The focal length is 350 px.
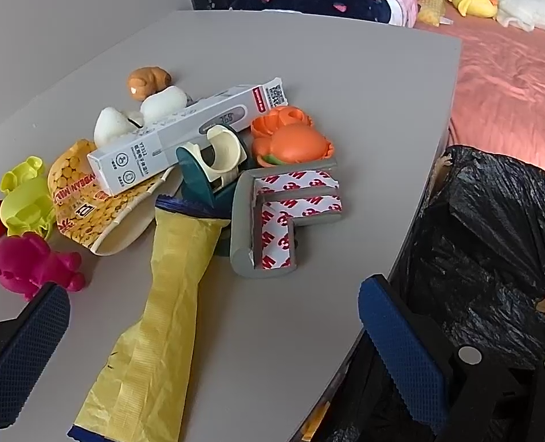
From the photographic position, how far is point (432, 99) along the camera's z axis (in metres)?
0.28

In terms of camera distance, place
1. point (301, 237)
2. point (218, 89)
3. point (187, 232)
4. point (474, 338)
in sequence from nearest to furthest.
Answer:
point (187, 232) → point (301, 237) → point (218, 89) → point (474, 338)

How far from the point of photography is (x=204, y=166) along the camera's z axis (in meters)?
0.19

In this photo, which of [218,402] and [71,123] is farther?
[71,123]

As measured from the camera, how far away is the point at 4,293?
0.632 feet

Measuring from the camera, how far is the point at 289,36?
39.2 centimetres

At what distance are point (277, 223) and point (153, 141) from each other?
9.4cm

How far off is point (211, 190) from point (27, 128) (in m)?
0.31

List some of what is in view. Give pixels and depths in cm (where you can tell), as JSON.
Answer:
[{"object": "white thermometer box", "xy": [182, 136]}, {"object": "black bag", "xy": [517, 285]}, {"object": "long yellow wrapper", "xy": [155, 331], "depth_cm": 14.8}, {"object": "grey table", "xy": [356, 73], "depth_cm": 31.6}, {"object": "yellow snack bag", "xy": [86, 192], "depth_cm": 21.3}, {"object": "orange crab toy", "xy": [289, 142], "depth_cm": 21.6}]

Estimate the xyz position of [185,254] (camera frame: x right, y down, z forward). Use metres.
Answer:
(-0.043, 0.017, 0.173)

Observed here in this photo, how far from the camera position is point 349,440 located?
0.633 ft

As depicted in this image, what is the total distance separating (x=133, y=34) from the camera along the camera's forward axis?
0.50 meters

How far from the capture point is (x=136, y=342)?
146 mm

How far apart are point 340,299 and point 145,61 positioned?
15.45 inches

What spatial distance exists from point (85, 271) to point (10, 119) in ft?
1.11

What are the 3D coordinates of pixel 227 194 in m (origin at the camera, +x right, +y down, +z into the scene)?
(-0.027, -0.015, 0.208)

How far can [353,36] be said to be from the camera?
14.76 inches

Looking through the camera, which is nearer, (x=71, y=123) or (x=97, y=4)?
(x=71, y=123)
